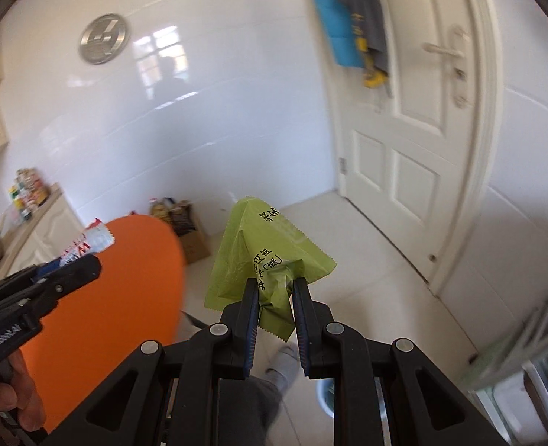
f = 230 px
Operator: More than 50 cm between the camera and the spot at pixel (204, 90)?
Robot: Yes.
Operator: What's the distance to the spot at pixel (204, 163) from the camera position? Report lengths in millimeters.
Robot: Around 1271 mm.
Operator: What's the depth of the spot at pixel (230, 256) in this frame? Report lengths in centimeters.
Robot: Around 13 cm.
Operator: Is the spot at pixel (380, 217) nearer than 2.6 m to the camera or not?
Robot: Yes.
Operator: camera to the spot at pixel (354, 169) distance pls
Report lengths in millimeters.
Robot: Around 1297 mm.
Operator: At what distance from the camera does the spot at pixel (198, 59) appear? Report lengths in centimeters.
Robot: Around 92 cm.
